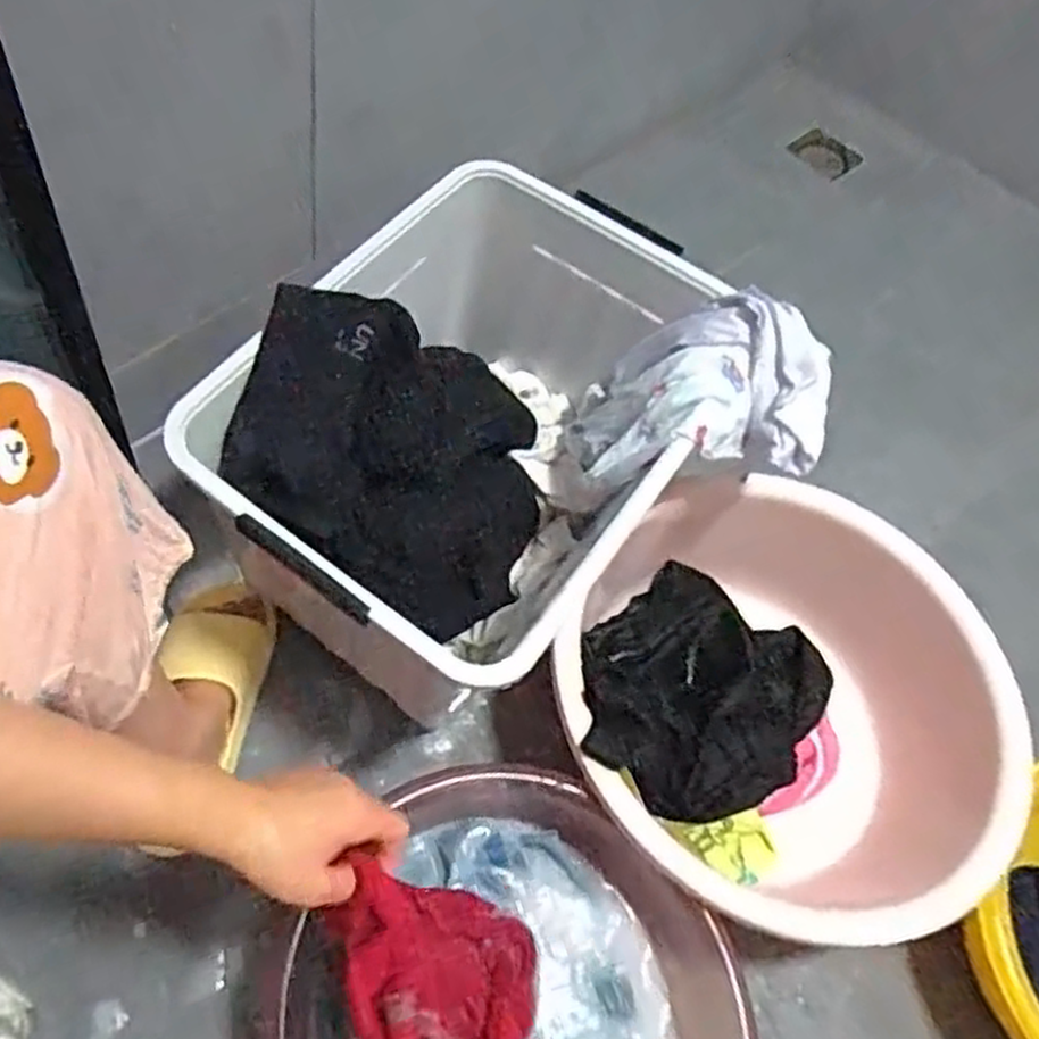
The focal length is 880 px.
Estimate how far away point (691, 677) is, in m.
0.749
